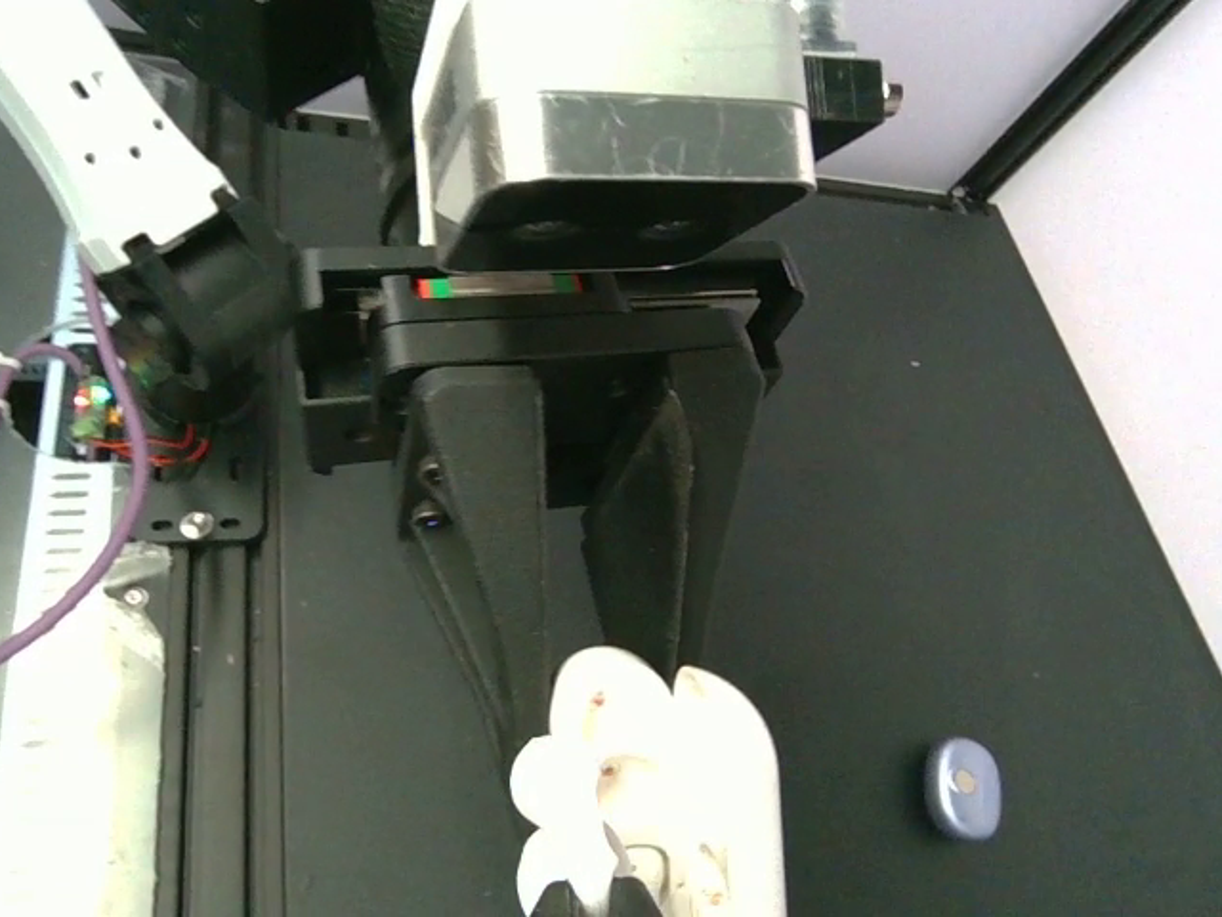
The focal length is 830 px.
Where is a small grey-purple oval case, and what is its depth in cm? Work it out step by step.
Location: (961, 768)
Edge pixels: (964, 738), (964, 839)
Span in pixels = 839 - 738 = 101 px
Real span ≈ 6.0 cm
Depth = focal length * real span / span in pixels = 830 * 6.0 / 101 = 49.3 cm
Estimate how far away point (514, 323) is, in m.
0.15
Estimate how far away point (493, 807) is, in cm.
44.6
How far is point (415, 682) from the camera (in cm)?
46.3
